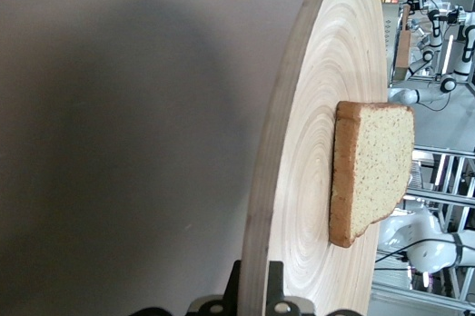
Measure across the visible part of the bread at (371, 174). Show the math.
Actual span ≈ 9.3 cm
Opposite edges: (368, 227), (376, 103)
Span in the image = sqrt((376 - 368)^2 + (227 - 103)^2) = 124 px
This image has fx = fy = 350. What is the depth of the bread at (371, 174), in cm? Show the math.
Depth = focal length * actual span / span in the image = 350 * 9.3 / 124 = 26.3 cm
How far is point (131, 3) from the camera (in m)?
0.219
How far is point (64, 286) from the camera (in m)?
0.196
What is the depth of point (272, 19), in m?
0.487
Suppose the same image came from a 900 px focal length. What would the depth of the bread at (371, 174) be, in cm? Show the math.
Depth = focal length * actual span / span in the image = 900 * 9.3 / 124 = 67.5 cm
